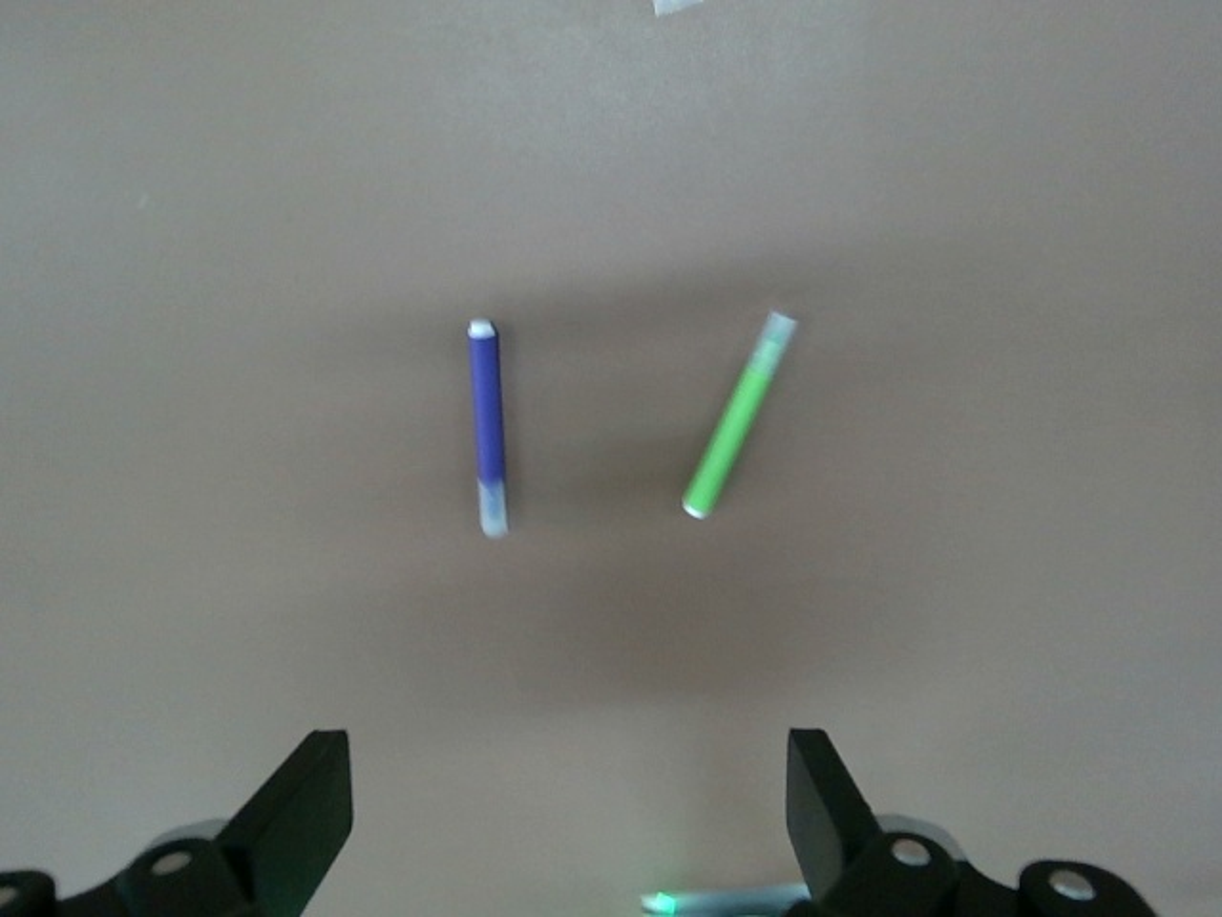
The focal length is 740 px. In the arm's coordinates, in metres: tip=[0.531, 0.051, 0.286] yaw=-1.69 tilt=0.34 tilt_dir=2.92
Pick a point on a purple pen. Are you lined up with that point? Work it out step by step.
Purple pen: at (482, 335)
Spot straight below the gripper: (613, 366)
Offset right in the picture ≈ -0.074 m
Offset up in the picture ≈ 0.020 m
Picture right, in the arm's axes = (cos(yaw), sin(yaw)) = (cos(-1.69), sin(-1.69)) = (-0.119, -0.993)
Picture up, in the arm's axes = (-sin(yaw), cos(yaw)) = (0.993, -0.119)
Move = offset right · picture right + offset up · picture up = -0.074 · (-0.119, -0.993) + 0.020 · (0.993, -0.119) = (0.029, 0.071) m
New position = tip + move = (0.531, 0.051) + (0.029, 0.071) = (0.560, 0.122) m
Distance to move = √(0.029² + 0.071²) = 0.077 m
Lined up (within 0.02 m)? 0.077 ≥ 0.02, so no
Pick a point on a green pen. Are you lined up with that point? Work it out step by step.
Green pen: at (736, 421)
Spot straight below the gripper: (613, 366)
Offset right in the picture ≈ 0.071 m
Offset up in the picture ≈ -0.032 m
Picture right, in the arm's axes = (cos(yaw), sin(yaw)) = (cos(-1.69), sin(-1.69)) = (-0.119, -0.993)
Picture up, in the arm's axes = (-sin(yaw), cos(yaw)) = (0.993, -0.119)
Move = offset right · picture right + offset up · picture up = 0.071 · (-0.119, -0.993) + (-0.032) · (0.993, -0.119) = (-0.040, -0.067) m
New position = tip + move = (0.531, 0.051) + (-0.040, -0.067) = (0.491, -0.016) m
Distance to move = √((-0.040)² + (-0.067)²) = 0.078 m
Lined up (within 0.02 m)? 0.078 ≥ 0.02, so no
